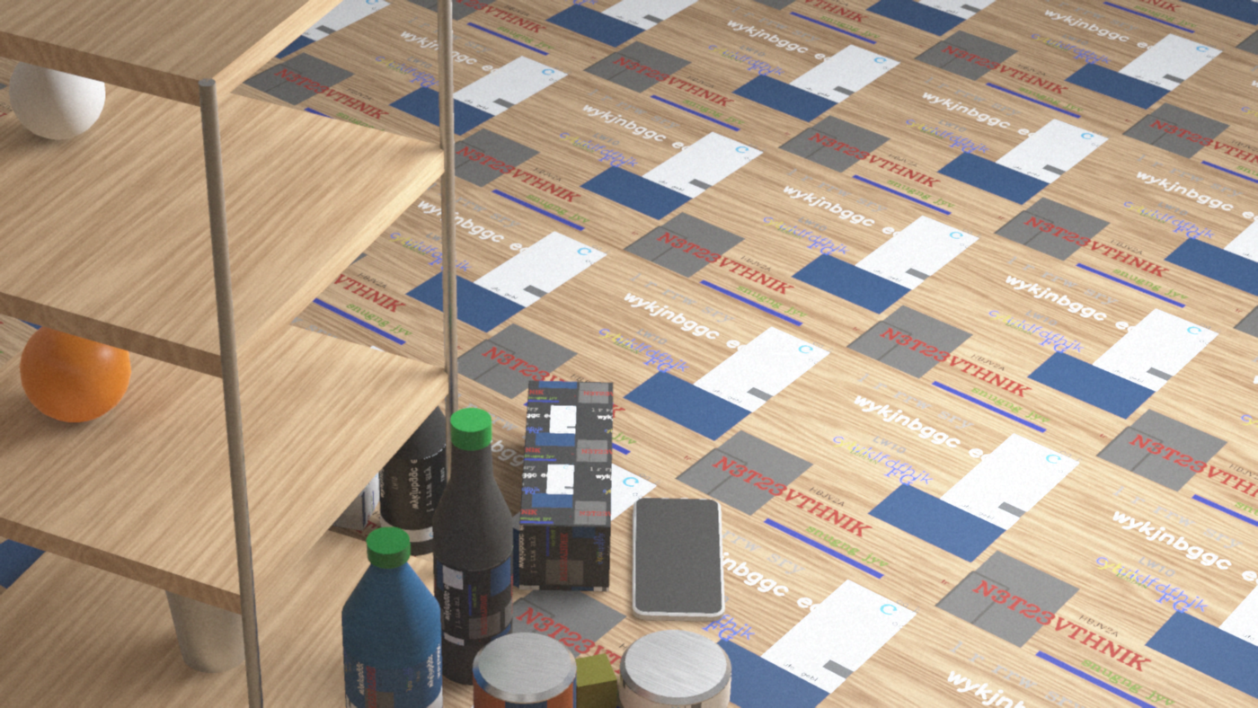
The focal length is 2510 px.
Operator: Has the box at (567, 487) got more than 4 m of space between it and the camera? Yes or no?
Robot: no
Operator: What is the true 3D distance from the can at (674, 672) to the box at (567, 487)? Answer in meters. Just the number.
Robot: 0.21
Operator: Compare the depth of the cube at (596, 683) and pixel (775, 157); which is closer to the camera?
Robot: cube at (596, 683)
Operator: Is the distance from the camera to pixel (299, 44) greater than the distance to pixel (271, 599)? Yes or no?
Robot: yes
